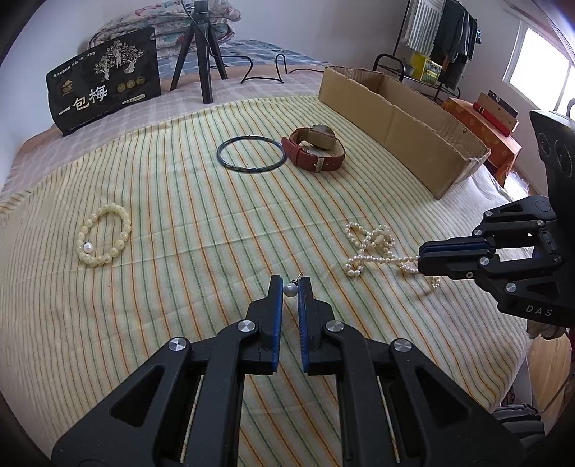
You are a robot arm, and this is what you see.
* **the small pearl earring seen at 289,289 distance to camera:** 4.6 inches.
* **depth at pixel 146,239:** 5.5 inches.
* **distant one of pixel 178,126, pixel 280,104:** Pixel 280,104.
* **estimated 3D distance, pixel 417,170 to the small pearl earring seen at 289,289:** 8.3 inches.
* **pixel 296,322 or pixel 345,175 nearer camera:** Pixel 296,322.
